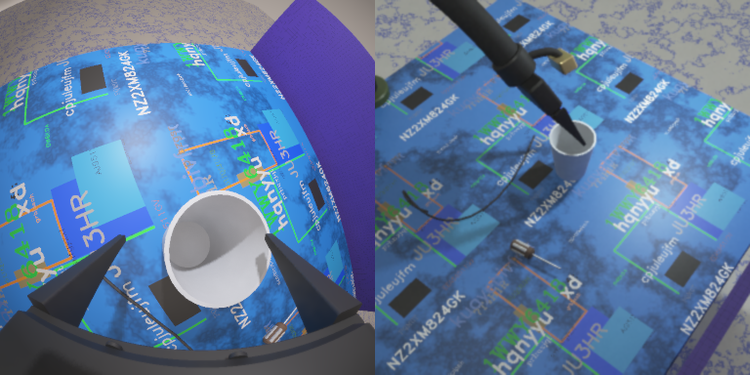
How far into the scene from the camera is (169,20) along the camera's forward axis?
1405 millimetres

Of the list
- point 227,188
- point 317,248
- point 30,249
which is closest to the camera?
point 30,249

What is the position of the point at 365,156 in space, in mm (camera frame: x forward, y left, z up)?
(227, -356, 64)

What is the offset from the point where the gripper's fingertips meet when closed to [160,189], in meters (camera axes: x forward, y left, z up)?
(0.082, 0.035, 0.035)

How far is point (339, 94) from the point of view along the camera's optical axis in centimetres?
23.3

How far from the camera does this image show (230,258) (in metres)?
0.160

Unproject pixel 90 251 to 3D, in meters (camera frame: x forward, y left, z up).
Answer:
(0.164, 0.105, -0.067)

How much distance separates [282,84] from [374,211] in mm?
375

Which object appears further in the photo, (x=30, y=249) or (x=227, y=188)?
(x=227, y=188)

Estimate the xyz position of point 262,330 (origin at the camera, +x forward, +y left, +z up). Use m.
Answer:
(0.190, -0.103, -0.216)

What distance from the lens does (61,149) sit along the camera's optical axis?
0.178 meters

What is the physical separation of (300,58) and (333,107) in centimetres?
13.5

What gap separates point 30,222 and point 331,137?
0.532m

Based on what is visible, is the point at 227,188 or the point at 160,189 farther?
the point at 227,188

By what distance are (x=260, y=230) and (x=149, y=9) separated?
2604mm

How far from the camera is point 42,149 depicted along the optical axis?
0.169 meters

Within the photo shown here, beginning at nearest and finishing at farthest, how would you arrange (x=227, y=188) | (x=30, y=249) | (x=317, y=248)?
(x=30, y=249) < (x=227, y=188) < (x=317, y=248)

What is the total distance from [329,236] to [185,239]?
0.313 meters

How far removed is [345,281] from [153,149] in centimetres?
51.0

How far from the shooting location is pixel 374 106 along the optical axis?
0.567 feet

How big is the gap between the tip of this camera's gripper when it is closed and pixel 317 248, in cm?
28.8

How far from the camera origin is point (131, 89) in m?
0.225

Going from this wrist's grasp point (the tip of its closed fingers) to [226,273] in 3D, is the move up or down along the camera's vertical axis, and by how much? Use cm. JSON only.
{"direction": "down", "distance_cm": 4.2}

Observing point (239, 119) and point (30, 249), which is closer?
point (30, 249)

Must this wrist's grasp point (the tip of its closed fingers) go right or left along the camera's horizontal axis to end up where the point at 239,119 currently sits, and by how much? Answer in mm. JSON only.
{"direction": "right", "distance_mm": 80}

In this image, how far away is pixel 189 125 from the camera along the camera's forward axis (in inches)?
9.36

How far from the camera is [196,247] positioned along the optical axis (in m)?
0.195
